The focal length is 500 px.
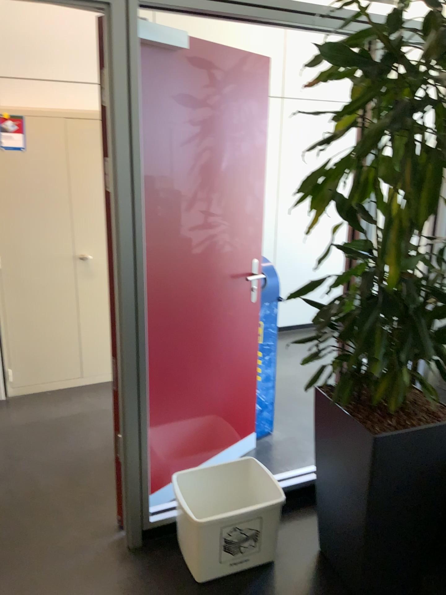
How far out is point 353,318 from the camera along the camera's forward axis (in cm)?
158

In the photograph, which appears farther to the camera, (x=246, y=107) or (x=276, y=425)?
(x=276, y=425)

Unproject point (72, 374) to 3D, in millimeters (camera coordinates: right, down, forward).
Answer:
(-1093, 606, 3615)

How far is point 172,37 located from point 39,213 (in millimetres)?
1753

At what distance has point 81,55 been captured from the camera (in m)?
3.57

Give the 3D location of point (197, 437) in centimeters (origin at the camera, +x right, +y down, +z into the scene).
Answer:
(-12, 73, 249)

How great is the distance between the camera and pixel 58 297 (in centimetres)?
344

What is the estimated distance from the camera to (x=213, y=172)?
2240 millimetres

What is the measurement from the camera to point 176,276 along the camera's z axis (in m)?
2.19

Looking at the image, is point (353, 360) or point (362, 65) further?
point (353, 360)

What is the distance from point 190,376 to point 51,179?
1712 mm

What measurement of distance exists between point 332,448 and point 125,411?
0.85 meters

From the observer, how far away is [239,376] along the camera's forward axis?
2.67 meters

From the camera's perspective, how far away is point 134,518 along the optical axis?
2117mm

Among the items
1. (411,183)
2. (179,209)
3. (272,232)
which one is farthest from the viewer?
(272,232)

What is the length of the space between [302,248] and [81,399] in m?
2.42

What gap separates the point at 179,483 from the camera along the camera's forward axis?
6.97ft

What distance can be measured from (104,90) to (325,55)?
79 cm

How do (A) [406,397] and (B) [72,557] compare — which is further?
(B) [72,557]

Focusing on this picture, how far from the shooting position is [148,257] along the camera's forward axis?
80.9 inches

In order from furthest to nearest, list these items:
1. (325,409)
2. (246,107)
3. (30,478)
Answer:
(30,478) > (246,107) > (325,409)

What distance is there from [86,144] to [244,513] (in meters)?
2.48

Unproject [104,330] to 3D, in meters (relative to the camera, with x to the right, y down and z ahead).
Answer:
(-0.86, 0.29, 3.65)
